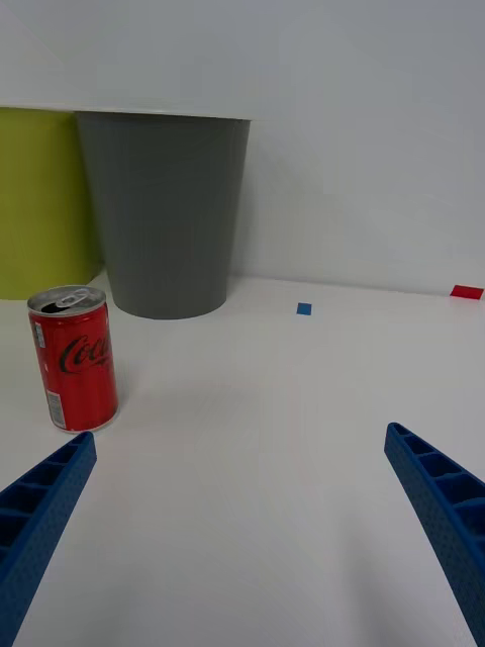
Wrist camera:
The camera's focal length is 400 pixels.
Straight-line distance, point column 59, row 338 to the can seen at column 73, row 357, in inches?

Around 0.7 in

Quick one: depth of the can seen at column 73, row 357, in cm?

Around 27.3 cm

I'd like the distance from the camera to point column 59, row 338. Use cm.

Around 26.3 cm

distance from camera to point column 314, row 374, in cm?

Around 40.0 cm

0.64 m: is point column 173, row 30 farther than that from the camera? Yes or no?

No

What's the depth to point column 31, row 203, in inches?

Around 18.5 in

